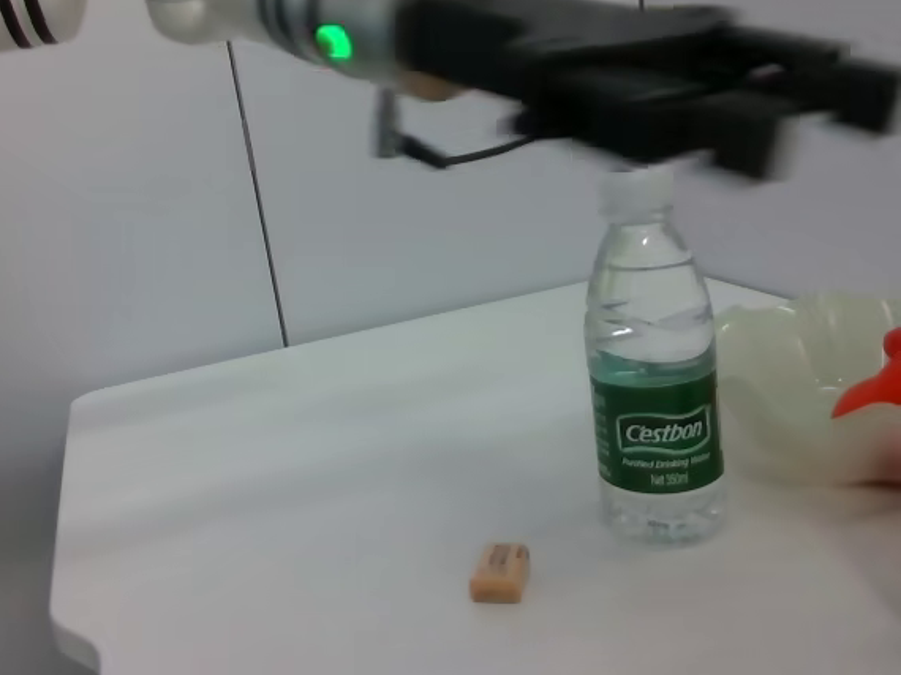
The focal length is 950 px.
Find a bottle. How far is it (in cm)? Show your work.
Pixel: (650, 323)
Edges: (589, 361), (715, 351)
Span in the image = √((715 - 589)² + (361 - 351)²) = 126 px
True span ≈ 5.8 cm
Distance = focal length × true span / span in the image = 950 × 5.8 / 126 = 43.7 cm
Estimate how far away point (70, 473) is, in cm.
66.0
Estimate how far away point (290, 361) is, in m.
0.850
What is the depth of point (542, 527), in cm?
49.7
